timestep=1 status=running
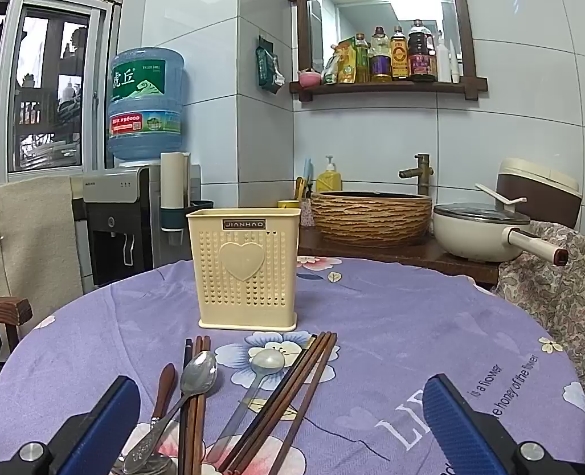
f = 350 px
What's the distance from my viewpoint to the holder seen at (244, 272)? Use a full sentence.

Along the camera's viewing axis, the holder seen at (244, 272) is 0.437 m out.

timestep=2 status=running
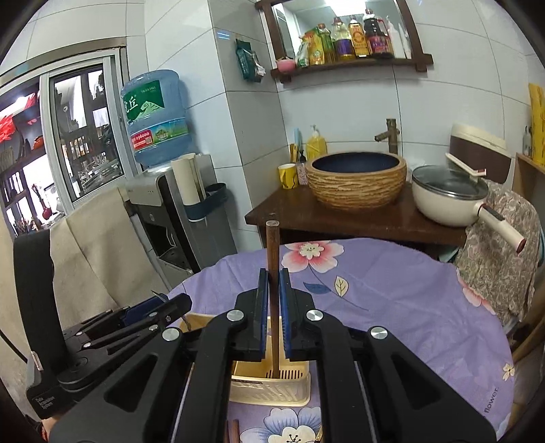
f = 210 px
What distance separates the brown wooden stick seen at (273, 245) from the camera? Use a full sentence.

As far as I can tell, the brown wooden stick seen at (273, 245) is 0.121 m from the camera.

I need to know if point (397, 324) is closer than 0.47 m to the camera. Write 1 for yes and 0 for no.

1

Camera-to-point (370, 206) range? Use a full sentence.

The camera sees point (370, 206) at a depth of 0.612 m.

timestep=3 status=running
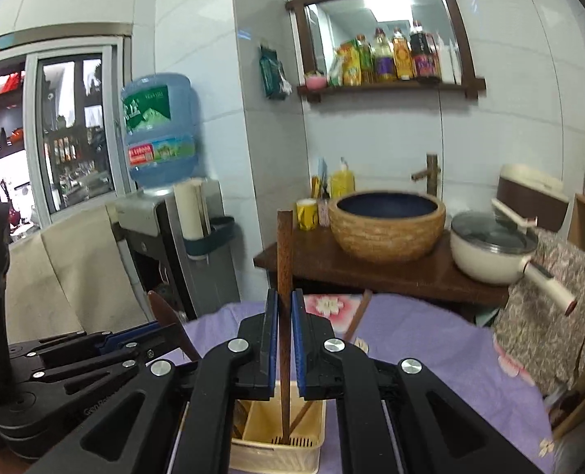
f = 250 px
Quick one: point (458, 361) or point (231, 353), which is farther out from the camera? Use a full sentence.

Given point (231, 353) and point (458, 361), the farther one from the lens is point (458, 361).

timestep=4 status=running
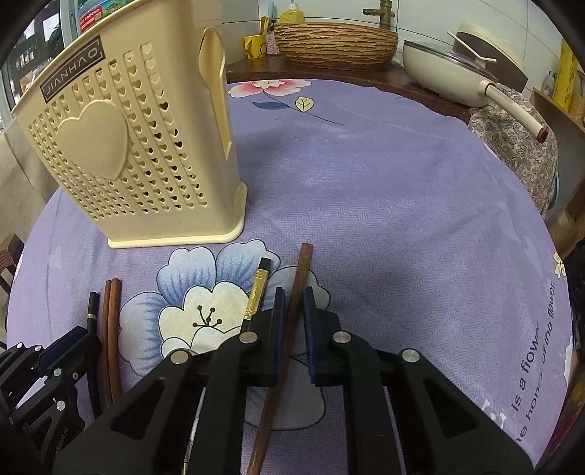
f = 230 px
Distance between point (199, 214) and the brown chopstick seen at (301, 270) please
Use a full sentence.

The brown chopstick seen at (301, 270) lies at a distance from point (199, 214) of about 0.073 m.

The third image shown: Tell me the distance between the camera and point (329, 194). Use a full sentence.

The distance between the camera and point (329, 194) comes out to 1.026 m.

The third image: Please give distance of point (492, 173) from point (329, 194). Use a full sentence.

The distance of point (492, 173) from point (329, 194) is about 0.695 m.

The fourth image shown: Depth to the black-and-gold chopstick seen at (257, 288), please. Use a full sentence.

The distance between the lens and the black-and-gold chopstick seen at (257, 288) is 0.128 m.

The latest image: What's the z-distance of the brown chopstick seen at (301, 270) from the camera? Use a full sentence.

The range from the camera to the brown chopstick seen at (301, 270) is 0.134 m.

